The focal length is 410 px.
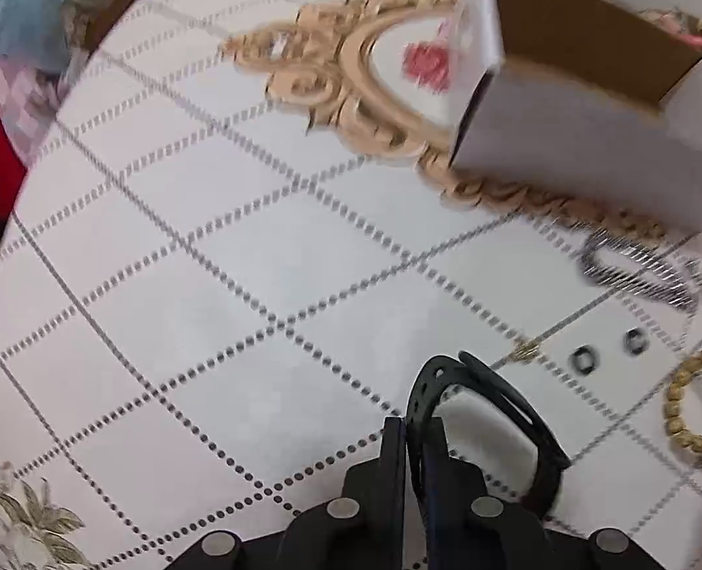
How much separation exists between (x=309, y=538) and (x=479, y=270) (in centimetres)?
14.1

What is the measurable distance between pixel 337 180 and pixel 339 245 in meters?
0.03

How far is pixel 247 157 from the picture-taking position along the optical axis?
0.625 ft

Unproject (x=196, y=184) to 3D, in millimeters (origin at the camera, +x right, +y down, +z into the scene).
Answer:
(-77, -50, 185)

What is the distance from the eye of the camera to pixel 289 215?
0.18 meters

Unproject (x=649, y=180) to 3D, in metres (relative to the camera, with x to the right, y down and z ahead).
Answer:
(0.152, -0.060, 0.164)

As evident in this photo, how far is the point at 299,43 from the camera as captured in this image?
221 mm

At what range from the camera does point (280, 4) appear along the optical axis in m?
0.24

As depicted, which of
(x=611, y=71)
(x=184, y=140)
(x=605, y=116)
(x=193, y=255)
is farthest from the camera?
(x=611, y=71)

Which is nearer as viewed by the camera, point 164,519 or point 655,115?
point 164,519

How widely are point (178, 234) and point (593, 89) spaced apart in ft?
0.91

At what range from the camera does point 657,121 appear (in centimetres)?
12.5

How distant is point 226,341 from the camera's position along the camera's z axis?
0.16m

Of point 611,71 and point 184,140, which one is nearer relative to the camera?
point 184,140

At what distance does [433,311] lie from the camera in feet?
0.55

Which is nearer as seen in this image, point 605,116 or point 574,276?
point 605,116

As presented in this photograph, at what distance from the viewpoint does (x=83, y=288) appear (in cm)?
16.7

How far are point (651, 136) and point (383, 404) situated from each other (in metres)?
0.17

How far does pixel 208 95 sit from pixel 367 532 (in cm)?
22.6

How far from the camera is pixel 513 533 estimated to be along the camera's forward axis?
0.189 ft

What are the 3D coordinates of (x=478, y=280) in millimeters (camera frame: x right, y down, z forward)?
(56, -2, 173)

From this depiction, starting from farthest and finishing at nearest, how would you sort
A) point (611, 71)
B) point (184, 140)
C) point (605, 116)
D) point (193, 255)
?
point (611, 71) > point (184, 140) > point (193, 255) > point (605, 116)

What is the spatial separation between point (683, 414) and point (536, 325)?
10.6 cm
